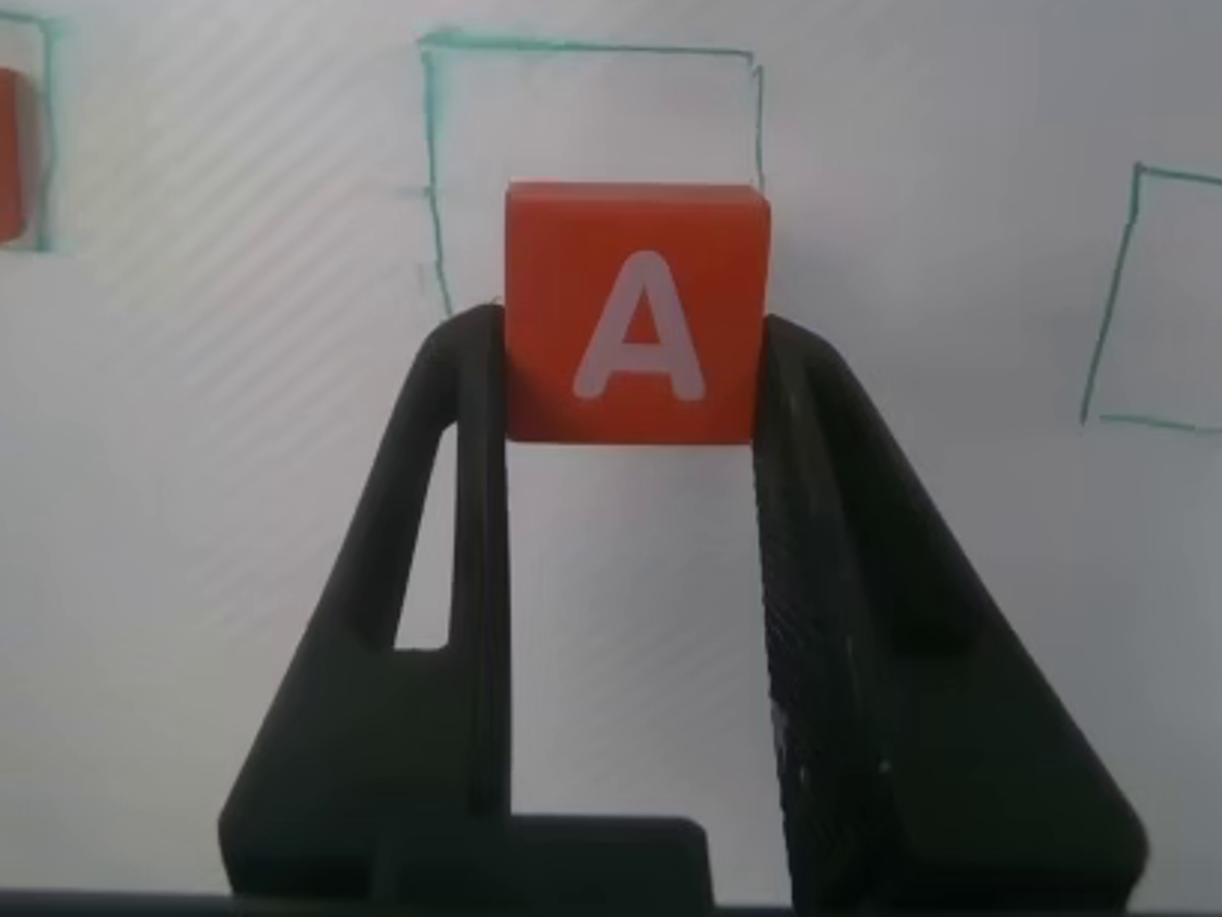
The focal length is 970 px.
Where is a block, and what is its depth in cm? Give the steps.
Position in the image: (634, 258)
Edge pixels: (506, 313), (763, 313)
Apparent size = 763 − 506 = 257 px
True size ≈ 3.0 cm
Distance from the camera = focal length × true size ÷ apparent size = 970 × 3.0 ÷ 257 = 11.3 cm
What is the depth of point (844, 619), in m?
0.080
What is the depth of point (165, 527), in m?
0.192
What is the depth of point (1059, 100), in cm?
16.2
